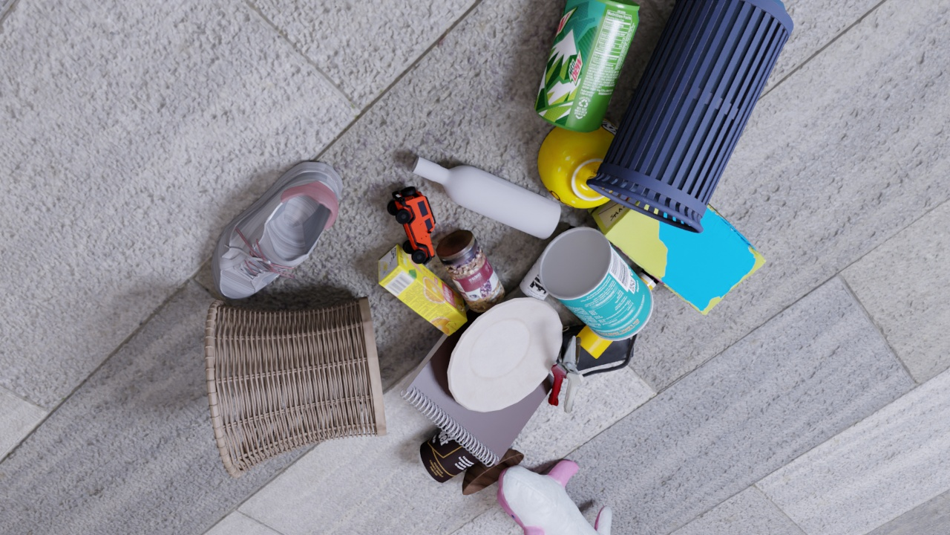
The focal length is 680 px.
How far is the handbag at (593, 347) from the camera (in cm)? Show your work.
Endpoints: (560, 351), (633, 351)
Physical size ≈ 11.0 cm
Size in pixels = 633 - 560 = 73 px
Depth = focal length * physical size / size in pixels = 680 * 11.0 / 73 = 102.5 cm
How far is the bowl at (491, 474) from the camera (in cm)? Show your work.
Endpoints: (462, 487), (522, 453)
Physical size ≈ 11.5 cm
Size in pixels = sqrt((522 - 462)^2 + (487 - 453)^2) = 69 px
Depth = focal length * physical size / size in pixels = 680 * 11.5 / 69 = 113.3 cm
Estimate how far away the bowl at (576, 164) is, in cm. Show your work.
Endpoints: (576, 131), (576, 207)
Physical size ≈ 9.6 cm
Size in pixels = 207 - 131 = 76 px
Depth = focal length * physical size / size in pixels = 680 * 9.6 / 76 = 85.9 cm
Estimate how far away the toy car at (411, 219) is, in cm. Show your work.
Endpoints: (400, 189), (429, 260)
Physical size ≈ 9.9 cm
Size in pixels = sqrt((429 - 400)^2 + (260 - 189)^2) = 77 px
Depth = focal length * physical size / size in pixels = 680 * 9.9 / 77 = 87.4 cm
